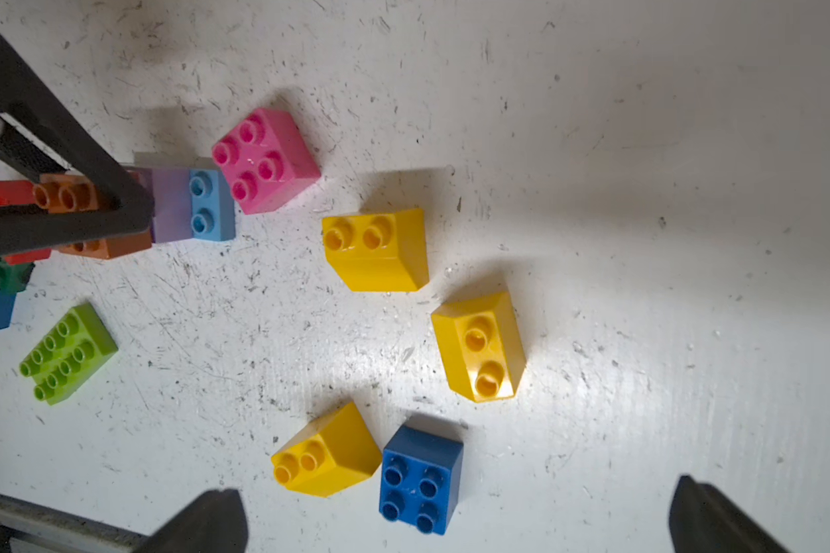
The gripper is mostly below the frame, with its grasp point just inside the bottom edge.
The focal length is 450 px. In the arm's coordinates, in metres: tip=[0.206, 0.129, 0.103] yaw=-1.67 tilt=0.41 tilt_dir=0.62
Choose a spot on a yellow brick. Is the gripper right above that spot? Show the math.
Yellow brick: pixel (331, 456)
Going straight down, the gripper lands at: (503, 385)
Error right in the picture ≈ -0.073 m
Error up in the picture ≈ -0.040 m
Picture right, in the arm's axes = (cos(yaw), sin(yaw)) = (cos(-1.67), sin(-1.67)) = (-0.099, -0.995)
Picture up, in the arm's axes = (-sin(yaw), cos(yaw)) = (0.995, -0.099)
Move = error right * picture right + error up * picture up = -0.073 * (-0.099, -0.995) + (-0.040) * (0.995, -0.099) = (-0.033, 0.077) m
Target = tip + move = (0.206, 0.129) + (-0.033, 0.077) = (0.173, 0.206) m
Length of the move = sqrt((-0.033)^2 + 0.077^2) = 0.084 m
Lined up (within 0.02 m)? 0.084 >= 0.02, so no
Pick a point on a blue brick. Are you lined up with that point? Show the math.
Blue brick: pixel (419, 456)
Going straight down, the gripper lands at: (503, 385)
Error right in the picture ≈ -0.037 m
Error up in the picture ≈ -0.041 m
Picture right, in the arm's axes = (cos(yaw), sin(yaw)) = (cos(-1.67), sin(-1.67)) = (-0.099, -0.995)
Picture up, in the arm's axes = (-sin(yaw), cos(yaw)) = (0.995, -0.099)
Move = error right * picture right + error up * picture up = -0.037 * (-0.099, -0.995) + (-0.041) * (0.995, -0.099) = (-0.037, 0.041) m
Target = tip + move = (0.206, 0.129) + (-0.037, 0.041) = (0.169, 0.170) m
Length of the move = sqrt((-0.037)^2 + 0.041^2) = 0.055 m
Lined up (within 0.02 m)? 0.055 >= 0.02, so no
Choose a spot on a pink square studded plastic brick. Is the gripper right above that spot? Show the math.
Pink square studded plastic brick: pixel (264, 161)
Going straight down, the gripper lands at: (503, 385)
Error right in the picture ≈ -0.102 m
Error up in the picture ≈ 0.074 m
Picture right, in the arm's axes = (cos(yaw), sin(yaw)) = (cos(-1.67), sin(-1.67)) = (-0.099, -0.995)
Picture up, in the arm's axes = (-sin(yaw), cos(yaw)) = (0.995, -0.099)
Move = error right * picture right + error up * picture up = -0.102 * (-0.099, -0.995) + 0.074 * (0.995, -0.099) = (0.084, 0.094) m
Target = tip + move = (0.206, 0.129) + (0.084, 0.094) = (0.290, 0.223) m
Length of the move = sqrt(0.084^2 + 0.094^2) = 0.126 m
Lined up (within 0.02 m)? 0.126 >= 0.02, so no
